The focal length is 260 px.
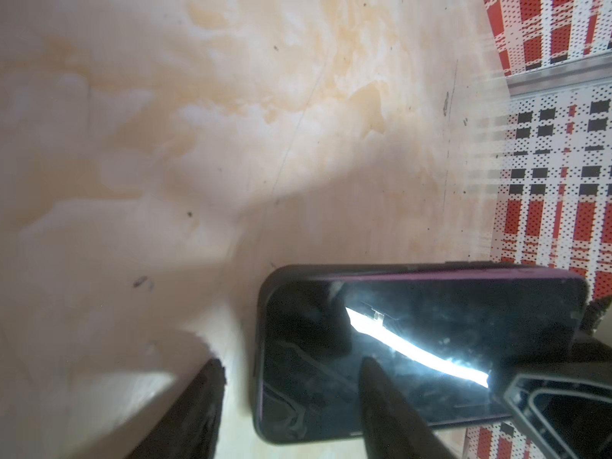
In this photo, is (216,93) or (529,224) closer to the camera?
(216,93)

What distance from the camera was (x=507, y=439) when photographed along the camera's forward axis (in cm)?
57.6

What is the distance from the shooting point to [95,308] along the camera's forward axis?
0.218 ft

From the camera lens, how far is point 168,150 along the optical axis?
2.99 inches

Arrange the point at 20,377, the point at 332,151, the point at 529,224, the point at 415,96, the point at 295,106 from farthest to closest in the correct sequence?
the point at 529,224 → the point at 415,96 → the point at 332,151 → the point at 295,106 → the point at 20,377

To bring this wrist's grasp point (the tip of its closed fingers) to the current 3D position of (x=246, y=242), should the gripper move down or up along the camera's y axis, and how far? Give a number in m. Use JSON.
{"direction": "up", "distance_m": 0.045}

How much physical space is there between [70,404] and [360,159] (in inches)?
6.07

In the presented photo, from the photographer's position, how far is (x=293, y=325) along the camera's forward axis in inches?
3.83

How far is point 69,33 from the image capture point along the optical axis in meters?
0.057

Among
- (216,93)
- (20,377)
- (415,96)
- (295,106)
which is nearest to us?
(20,377)

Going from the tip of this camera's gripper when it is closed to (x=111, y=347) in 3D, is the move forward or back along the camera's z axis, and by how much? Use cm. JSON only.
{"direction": "back", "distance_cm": 2.4}

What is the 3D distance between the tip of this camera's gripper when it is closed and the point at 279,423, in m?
0.025

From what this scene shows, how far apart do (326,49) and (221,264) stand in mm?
106

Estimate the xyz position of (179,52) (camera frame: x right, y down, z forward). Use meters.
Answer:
(-0.038, -0.050, 0.075)

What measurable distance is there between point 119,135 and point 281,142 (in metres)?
0.059

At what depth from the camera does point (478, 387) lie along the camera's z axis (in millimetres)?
128

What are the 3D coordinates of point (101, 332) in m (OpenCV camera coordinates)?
(-0.056, 0.026, 0.068)

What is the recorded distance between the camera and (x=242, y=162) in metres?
0.096

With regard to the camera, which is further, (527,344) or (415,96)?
(415,96)

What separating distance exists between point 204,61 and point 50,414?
0.101 m

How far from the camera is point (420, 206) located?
235 mm

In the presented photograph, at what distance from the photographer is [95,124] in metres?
0.062

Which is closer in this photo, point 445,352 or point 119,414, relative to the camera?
point 119,414

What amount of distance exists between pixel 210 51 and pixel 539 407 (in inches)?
8.03

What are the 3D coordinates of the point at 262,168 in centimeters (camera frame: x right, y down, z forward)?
(-1.8, -2.3, 10.3)

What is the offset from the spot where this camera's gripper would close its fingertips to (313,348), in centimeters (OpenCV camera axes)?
(0.9, -0.7, 0.7)

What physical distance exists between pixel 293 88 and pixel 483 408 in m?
0.169
